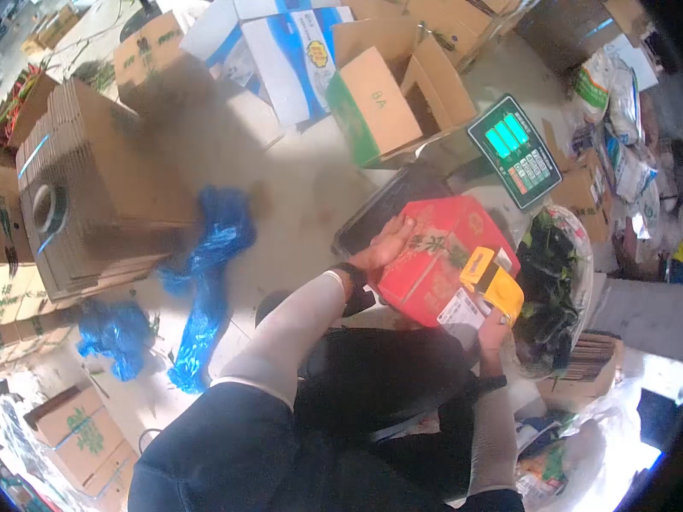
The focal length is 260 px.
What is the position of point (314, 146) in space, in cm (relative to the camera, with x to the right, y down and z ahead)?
(-7.7, -32.7, 73.3)

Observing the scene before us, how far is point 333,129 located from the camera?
0.745 metres

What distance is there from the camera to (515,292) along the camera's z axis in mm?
379

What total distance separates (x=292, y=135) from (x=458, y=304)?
0.641 metres

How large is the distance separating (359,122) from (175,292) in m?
0.689

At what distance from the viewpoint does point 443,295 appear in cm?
43.6

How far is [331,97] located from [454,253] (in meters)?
0.531

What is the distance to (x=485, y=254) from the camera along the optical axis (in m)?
0.374

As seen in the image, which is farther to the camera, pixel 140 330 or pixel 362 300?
pixel 140 330

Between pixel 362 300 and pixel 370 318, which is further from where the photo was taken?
pixel 370 318

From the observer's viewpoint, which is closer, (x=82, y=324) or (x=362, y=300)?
(x=362, y=300)

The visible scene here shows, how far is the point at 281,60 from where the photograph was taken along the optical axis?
1.853 feet

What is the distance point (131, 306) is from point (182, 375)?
0.273 meters

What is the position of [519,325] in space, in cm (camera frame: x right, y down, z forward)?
(51.3, 20.3, 61.1)

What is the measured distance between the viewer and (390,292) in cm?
47.5

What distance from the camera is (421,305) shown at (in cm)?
42.7

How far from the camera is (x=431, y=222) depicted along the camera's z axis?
19.15 inches

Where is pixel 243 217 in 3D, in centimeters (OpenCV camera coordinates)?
(-26.5, -10.3, 67.1)

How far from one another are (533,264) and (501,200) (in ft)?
0.894

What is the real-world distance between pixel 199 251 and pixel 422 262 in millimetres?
551

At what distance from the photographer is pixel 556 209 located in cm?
64.9
